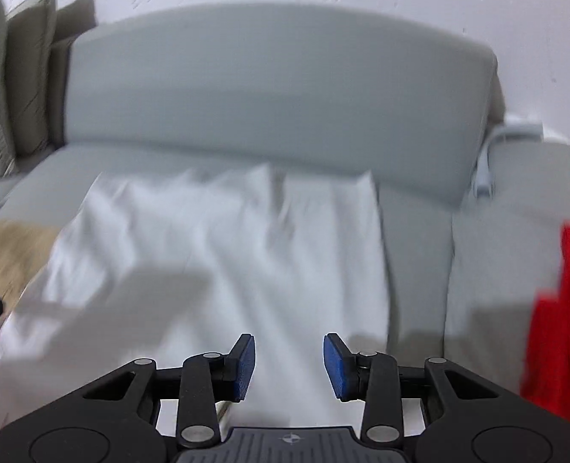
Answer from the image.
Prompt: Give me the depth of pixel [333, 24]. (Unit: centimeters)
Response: 40.2 centimeters

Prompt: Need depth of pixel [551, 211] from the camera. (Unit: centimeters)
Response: 29.6 centimeters

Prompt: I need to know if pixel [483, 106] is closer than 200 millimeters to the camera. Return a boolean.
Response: false

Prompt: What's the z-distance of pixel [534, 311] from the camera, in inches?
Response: 9.2 inches

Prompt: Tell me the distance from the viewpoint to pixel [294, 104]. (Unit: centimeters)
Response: 46.3 centimeters

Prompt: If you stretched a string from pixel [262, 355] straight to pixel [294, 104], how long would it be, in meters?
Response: 0.368 meters

